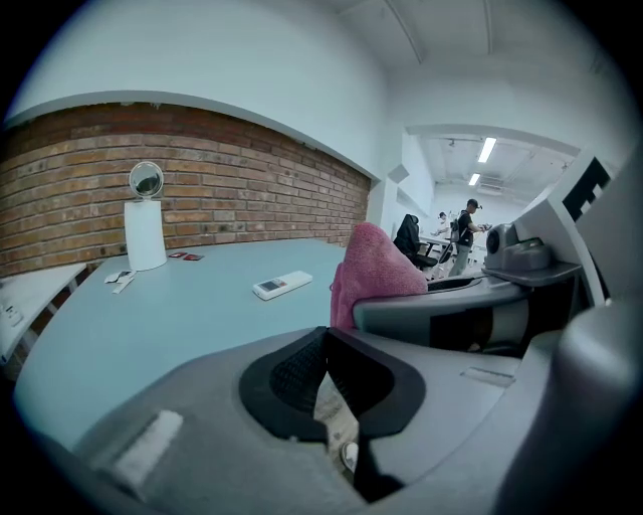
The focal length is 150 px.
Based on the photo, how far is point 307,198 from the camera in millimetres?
1033

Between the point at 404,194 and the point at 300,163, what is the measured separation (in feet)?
6.311

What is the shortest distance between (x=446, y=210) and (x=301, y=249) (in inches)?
206.19

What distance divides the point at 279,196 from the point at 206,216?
16.92 inches

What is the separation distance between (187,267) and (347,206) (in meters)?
1.277

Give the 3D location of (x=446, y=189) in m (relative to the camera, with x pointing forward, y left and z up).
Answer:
(3.909, -3.840, 2.004)

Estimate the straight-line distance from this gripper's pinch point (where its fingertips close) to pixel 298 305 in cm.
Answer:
21.7

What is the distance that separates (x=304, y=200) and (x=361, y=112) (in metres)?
1.003

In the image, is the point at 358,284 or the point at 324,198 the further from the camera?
the point at 324,198

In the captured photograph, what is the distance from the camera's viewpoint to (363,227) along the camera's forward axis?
0.404 feet

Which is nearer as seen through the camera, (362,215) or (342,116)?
(342,116)

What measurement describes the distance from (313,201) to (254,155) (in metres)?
0.510

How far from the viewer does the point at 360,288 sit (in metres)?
0.106

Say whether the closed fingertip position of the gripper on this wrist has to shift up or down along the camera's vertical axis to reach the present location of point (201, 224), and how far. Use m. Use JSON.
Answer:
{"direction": "up", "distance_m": 0.183}

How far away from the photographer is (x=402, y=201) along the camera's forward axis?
8.126ft

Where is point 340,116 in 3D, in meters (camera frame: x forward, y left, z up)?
(0.893, -0.101, 0.999)

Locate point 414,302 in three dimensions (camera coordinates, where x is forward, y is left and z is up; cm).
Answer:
(7.1, -4.6, -2.6)

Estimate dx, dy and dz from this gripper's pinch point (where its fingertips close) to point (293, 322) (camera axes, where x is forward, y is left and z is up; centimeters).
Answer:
(14.6, 6.6, -7.3)

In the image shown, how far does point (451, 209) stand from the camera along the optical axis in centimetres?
389.1

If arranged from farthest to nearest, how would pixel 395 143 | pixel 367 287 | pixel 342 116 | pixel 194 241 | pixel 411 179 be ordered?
1. pixel 411 179
2. pixel 395 143
3. pixel 342 116
4. pixel 194 241
5. pixel 367 287

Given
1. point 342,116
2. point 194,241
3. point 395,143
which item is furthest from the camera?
point 395,143

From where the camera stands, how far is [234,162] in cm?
63.3

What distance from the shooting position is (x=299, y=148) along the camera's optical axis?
0.880 metres

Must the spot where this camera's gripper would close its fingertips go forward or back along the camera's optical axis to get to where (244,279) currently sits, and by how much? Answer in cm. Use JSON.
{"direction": "forward", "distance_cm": 27.7}

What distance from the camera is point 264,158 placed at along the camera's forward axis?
74.1 cm

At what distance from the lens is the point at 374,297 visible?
9.9 centimetres

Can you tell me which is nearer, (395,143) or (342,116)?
(342,116)
